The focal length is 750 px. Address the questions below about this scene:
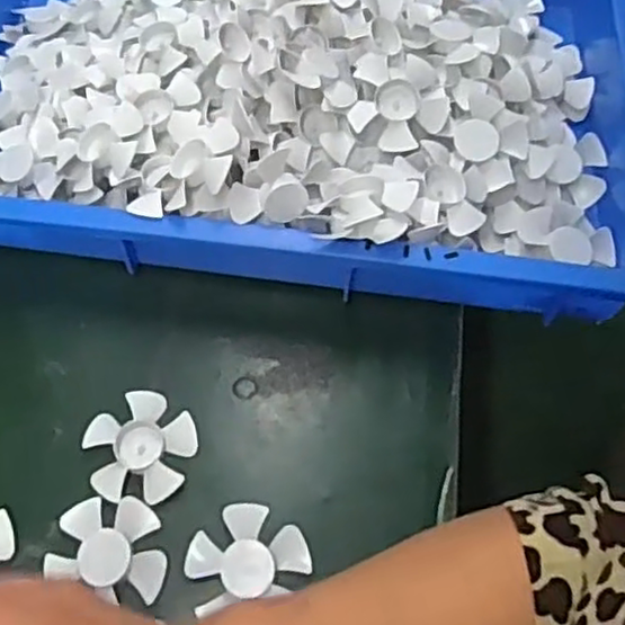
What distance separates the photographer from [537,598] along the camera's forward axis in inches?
13.91

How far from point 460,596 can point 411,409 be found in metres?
0.191

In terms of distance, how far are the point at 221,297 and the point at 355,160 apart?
142 millimetres

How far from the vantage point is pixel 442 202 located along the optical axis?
1.724 ft

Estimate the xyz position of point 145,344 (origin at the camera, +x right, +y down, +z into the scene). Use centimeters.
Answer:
(-12.1, 2.1, 53.9)

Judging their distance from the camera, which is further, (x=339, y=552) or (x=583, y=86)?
(x=583, y=86)

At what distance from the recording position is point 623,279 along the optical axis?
483 mm

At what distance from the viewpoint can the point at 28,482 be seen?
492 millimetres

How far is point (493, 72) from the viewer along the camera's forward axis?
58.1cm

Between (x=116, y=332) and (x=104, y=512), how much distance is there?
127 millimetres

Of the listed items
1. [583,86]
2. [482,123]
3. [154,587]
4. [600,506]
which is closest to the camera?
[600,506]

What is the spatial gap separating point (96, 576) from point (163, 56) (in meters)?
0.370

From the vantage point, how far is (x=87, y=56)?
1.951 ft

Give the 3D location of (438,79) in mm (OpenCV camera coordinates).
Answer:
(94, -176, 552)

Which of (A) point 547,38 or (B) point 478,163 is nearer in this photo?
(B) point 478,163

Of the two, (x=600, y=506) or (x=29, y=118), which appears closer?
(x=600, y=506)

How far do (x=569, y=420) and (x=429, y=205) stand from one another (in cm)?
79.2

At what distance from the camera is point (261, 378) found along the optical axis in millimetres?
529

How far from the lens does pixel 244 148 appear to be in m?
0.490

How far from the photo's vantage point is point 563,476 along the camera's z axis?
1198 millimetres

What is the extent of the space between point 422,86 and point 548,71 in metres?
0.131

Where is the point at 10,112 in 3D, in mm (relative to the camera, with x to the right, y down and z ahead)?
(-247, -164, 576)

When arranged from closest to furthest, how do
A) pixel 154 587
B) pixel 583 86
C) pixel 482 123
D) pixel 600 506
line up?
pixel 600 506, pixel 154 587, pixel 482 123, pixel 583 86
